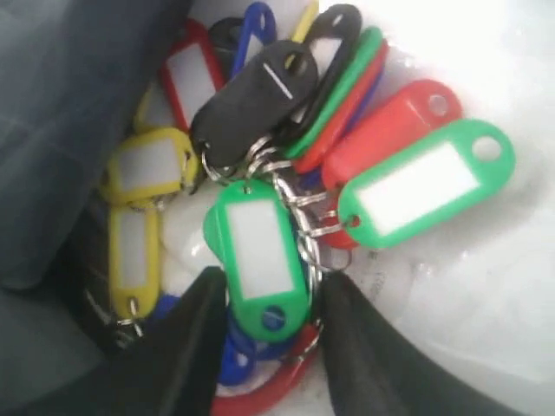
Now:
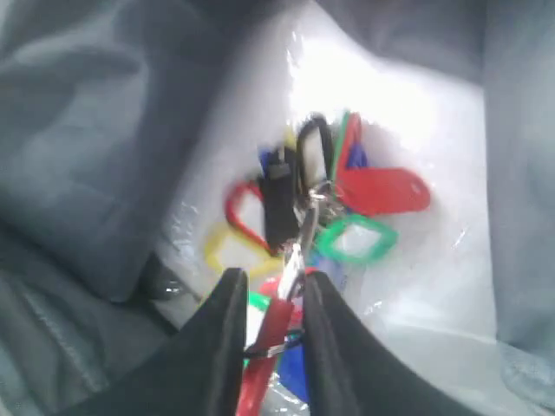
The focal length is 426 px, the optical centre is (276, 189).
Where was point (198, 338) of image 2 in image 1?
on the gripper
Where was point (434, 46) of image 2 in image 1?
out of view
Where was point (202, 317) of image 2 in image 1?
on the gripper
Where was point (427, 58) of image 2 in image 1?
out of view
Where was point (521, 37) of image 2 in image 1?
out of view
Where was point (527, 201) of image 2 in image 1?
out of view
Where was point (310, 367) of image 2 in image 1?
on the gripper
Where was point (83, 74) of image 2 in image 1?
out of view
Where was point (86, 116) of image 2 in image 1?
out of view
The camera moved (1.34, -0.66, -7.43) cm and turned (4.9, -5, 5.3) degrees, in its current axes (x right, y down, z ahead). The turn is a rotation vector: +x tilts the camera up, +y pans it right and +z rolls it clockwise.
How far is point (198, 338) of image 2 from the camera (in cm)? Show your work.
In image 1: it moves with the camera, so can't triangulate
Estimated depth ~ 8.0 cm
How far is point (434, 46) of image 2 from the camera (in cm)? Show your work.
In image 1: out of view, so can't triangulate
Estimated depth ~ 18.5 cm
